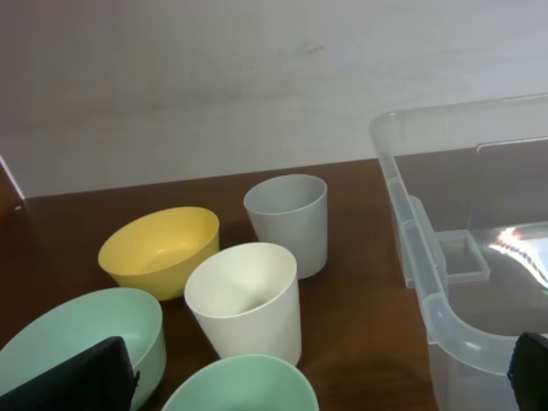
(1) Based on the photo, which is farther from the gripper's fingertips: the yellow bowl seen at (151, 253) or the cream-white cup seen at (242, 286)?
A: the cream-white cup
B: the yellow bowl
Solution: B
(2) To get to the green cup seen at (247, 398) in this view, which way must the yellow bowl seen at (151, 253) slide, left or right?
A: left
B: right
Solution: B
(3) Assuming the green cup seen at (247, 398) stays put, should the yellow bowl seen at (151, 253) be carried down or up in the picture to reach it?
A: up
B: down
Solution: B
(4) Toward the green cup seen at (247, 398): does the yellow bowl seen at (151, 253) go closer to the camera or farther from the camera?
A: farther
B: closer
Solution: B
